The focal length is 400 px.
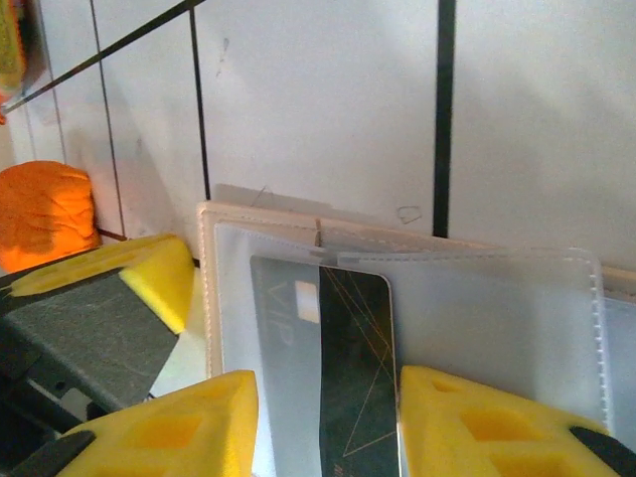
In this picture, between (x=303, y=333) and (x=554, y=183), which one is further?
(x=303, y=333)

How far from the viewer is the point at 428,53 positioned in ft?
0.276

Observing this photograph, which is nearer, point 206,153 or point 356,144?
point 356,144

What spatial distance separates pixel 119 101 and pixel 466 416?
21.2cm

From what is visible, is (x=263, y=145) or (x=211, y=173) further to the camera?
(x=211, y=173)

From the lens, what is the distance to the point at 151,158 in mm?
188

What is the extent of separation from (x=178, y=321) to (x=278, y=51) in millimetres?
101

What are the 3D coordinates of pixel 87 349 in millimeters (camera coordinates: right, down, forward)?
(-77, 37, 131)

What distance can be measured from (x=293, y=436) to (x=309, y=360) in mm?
31

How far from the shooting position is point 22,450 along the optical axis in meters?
0.117

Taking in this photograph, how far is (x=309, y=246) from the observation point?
0.374 ft

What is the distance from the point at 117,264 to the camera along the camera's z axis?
14.8cm

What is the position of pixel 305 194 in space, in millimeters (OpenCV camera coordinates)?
(-4, -13, 118)

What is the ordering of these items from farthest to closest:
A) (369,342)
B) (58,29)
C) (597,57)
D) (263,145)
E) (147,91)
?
(58,29), (147,91), (263,145), (369,342), (597,57)

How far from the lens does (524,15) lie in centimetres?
7.0

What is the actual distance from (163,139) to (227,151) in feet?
0.167

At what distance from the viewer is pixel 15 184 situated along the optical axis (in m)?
0.229

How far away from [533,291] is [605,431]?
0.089 ft

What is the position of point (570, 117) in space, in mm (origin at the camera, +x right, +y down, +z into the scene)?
(44, -21, 68)

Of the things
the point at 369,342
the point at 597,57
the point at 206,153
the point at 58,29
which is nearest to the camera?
the point at 597,57

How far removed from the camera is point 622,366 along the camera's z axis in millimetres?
68

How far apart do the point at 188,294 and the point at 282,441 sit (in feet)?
0.220

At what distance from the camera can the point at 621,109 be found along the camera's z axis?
0.063 meters
